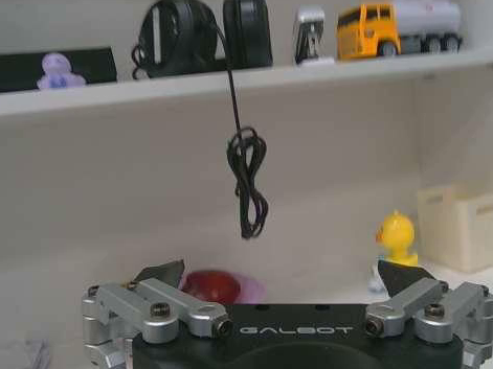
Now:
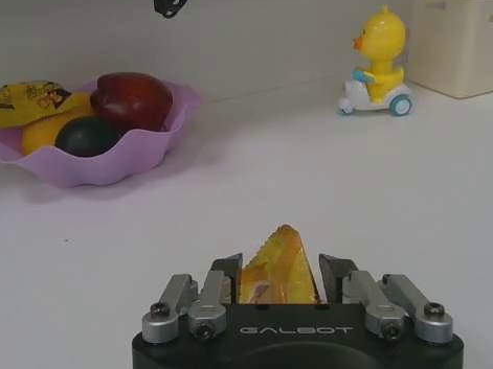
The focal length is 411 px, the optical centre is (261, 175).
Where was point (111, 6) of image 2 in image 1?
[193, 219]
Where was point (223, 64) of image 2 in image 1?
[273, 253]
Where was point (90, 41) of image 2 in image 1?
[176, 244]
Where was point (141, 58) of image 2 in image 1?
[212, 253]
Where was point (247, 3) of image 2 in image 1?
[290, 208]
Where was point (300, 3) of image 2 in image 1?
[330, 203]
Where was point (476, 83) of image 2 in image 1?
[478, 260]
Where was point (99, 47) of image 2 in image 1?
[182, 248]
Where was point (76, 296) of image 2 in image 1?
out of view
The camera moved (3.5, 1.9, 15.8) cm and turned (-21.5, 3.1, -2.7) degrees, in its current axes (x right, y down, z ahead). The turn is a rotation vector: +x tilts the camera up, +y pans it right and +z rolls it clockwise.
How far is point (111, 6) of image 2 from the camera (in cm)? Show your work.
In image 1: (193, 219)
Lens distortion: small
Without the rotation = (193, 219) rotated by (21.5, -3.1, 2.7) degrees = (169, 57)
Disparity in x = 169 - 111 = 58 px
Pixels from centre = 169 - 261 = -92 px
Depth = (focal length * move right - pixels from centre * move ahead) / disparity = (411 * 3.5 - (-92) * 15.8) / 58 = (1438.5 - (-1453.6)) / 58 = 2892.1 / 58 = 49.9 cm
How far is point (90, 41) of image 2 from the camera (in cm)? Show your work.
In image 1: (176, 244)
Lens distortion: small
Without the rotation = (176, 244) rotated by (21.5, -3.1, 2.7) degrees = (152, 83)
Disparity in x = 152 - 90 = 62 px
Pixels from centre = 152 - 261 = -109 px
Depth = (focal length * move right - pixels from centre * move ahead) / disparity = (411 * 3.5 - (-109) * 15.8) / 62 = (1438.5 - (-1722.2)) / 62 = 3160.7 / 62 = 51.0 cm
